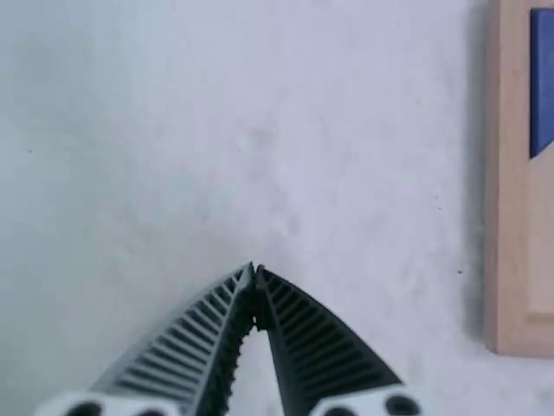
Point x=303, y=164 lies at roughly 0.141 meters from the camera.
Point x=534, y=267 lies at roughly 0.135 meters from the camera.
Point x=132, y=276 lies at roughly 0.147 meters from the camera.
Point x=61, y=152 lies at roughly 0.143 meters from the camera.
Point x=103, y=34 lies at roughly 0.139 meters from the camera.
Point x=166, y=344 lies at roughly 0.096 meters from the camera.
